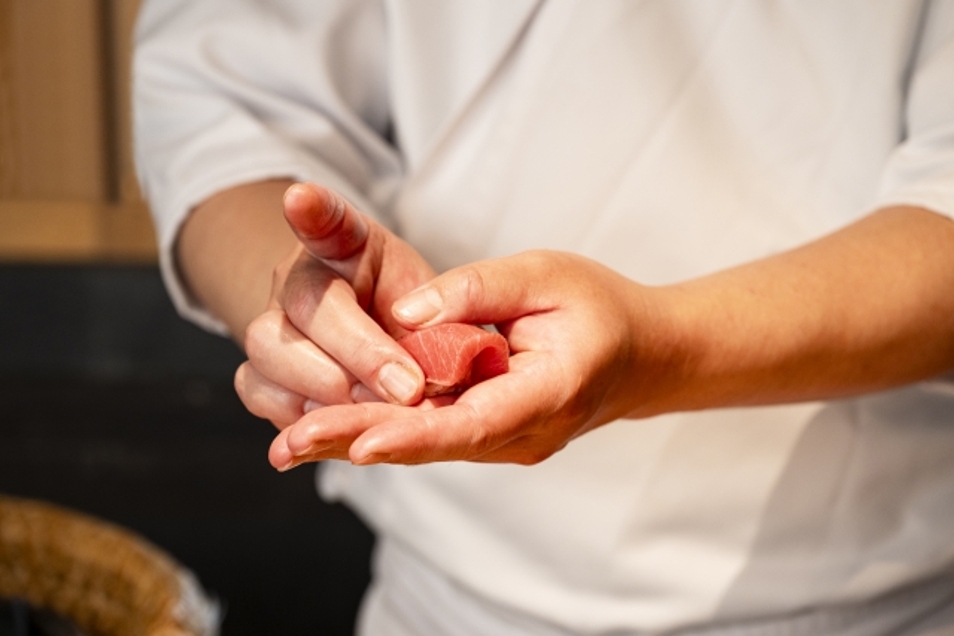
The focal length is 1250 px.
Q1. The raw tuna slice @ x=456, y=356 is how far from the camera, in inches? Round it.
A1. ~21 inches

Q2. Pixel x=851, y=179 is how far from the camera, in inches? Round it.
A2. ~27 inches

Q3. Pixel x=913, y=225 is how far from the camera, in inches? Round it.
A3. ~24 inches

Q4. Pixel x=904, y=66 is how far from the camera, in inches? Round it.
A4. ~26 inches

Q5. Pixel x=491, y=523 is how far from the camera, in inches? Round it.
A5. ~29 inches

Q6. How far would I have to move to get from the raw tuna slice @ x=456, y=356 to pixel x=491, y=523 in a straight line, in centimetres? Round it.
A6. ~23 centimetres

